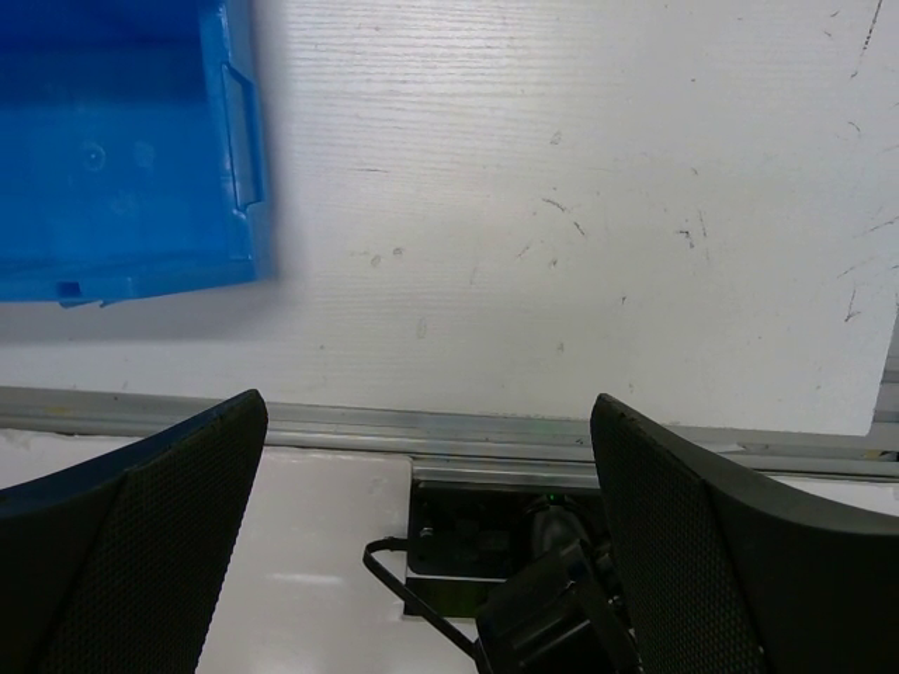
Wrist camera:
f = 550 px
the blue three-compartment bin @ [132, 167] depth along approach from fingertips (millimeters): 216
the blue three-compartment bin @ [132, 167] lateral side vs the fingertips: left
